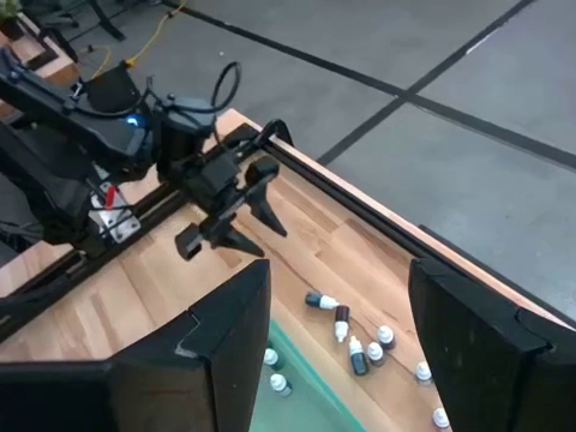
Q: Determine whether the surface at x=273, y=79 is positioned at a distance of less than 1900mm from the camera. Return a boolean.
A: false
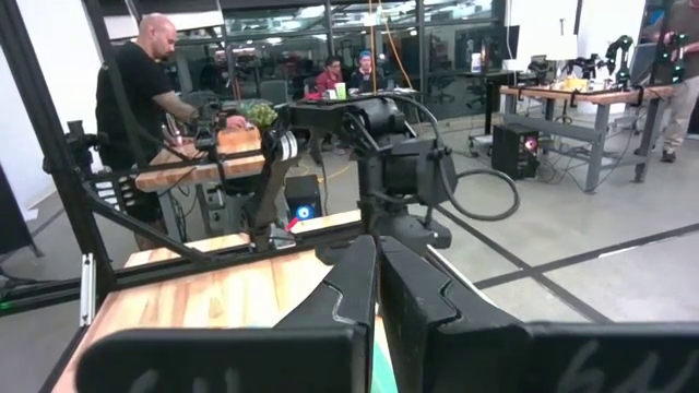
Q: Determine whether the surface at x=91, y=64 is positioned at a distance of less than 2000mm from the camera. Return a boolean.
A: false
